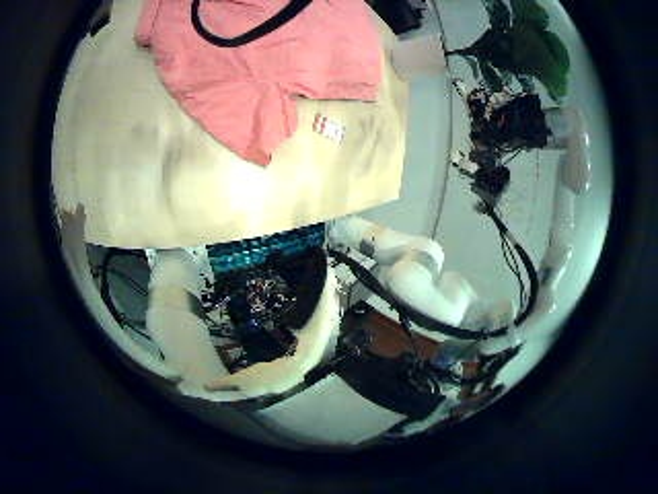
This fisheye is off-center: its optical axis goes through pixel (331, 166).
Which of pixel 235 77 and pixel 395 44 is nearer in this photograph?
pixel 235 77

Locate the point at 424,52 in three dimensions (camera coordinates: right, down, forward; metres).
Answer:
(0.340, -0.417, 0.428)

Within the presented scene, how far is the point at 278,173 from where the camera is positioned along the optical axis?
29.3 centimetres

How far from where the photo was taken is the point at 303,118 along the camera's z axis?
0.313 metres

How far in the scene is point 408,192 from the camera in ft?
3.588

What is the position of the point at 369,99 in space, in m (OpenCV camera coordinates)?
(0.115, -0.205, 0.448)

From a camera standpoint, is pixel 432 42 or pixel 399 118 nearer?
pixel 432 42

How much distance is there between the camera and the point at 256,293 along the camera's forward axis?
33.1 cm

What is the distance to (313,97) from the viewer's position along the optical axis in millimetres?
308

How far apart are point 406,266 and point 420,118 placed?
105.9 cm

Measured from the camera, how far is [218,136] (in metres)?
0.201

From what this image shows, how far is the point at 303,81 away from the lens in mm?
281

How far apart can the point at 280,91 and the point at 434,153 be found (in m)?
1.071

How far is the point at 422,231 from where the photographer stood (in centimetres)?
101.3

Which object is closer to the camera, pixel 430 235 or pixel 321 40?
pixel 321 40

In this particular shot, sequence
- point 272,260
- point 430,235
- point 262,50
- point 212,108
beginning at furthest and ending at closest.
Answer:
1. point 430,235
2. point 272,260
3. point 262,50
4. point 212,108

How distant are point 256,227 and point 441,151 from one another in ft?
3.694

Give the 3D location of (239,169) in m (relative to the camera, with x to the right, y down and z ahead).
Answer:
(-0.156, 0.005, 0.241)

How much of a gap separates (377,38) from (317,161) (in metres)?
0.516

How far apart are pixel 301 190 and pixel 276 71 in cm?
24.4

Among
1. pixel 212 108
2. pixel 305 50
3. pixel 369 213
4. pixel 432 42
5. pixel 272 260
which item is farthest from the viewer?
pixel 369 213

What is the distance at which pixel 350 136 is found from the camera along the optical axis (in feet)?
1.379

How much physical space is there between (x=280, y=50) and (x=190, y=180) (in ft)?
0.906
